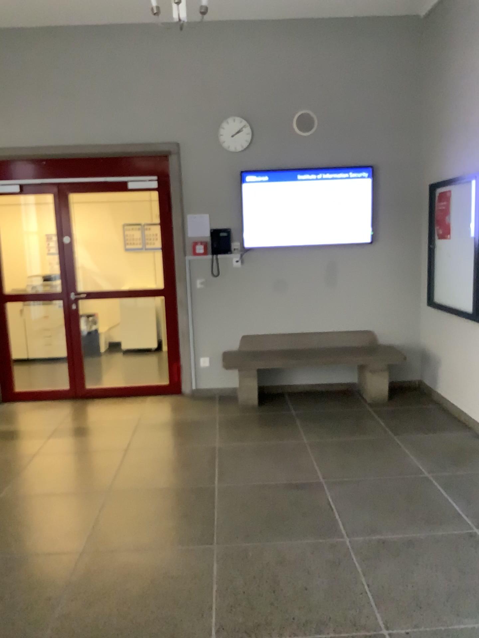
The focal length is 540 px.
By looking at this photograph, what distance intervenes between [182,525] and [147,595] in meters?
0.58

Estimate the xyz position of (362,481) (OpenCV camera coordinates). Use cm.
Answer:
(79, 109, 344)

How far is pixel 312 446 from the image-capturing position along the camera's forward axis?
13.2 ft

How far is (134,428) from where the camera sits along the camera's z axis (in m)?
4.53

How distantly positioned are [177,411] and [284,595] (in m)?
2.71

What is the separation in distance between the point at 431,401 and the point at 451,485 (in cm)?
150

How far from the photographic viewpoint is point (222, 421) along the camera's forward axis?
4660 mm

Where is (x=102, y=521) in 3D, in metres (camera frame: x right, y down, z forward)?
(-0.78, 1.20, 3.06)

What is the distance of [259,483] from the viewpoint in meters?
3.46

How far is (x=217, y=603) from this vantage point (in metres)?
2.37

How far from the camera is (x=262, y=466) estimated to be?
12.2ft

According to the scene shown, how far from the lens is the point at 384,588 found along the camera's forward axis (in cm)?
241

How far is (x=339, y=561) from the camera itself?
2.62 metres

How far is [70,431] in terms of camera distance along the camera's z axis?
4.50 meters

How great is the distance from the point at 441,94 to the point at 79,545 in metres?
4.51

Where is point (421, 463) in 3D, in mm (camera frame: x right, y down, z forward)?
(1248, 1034, 3648)
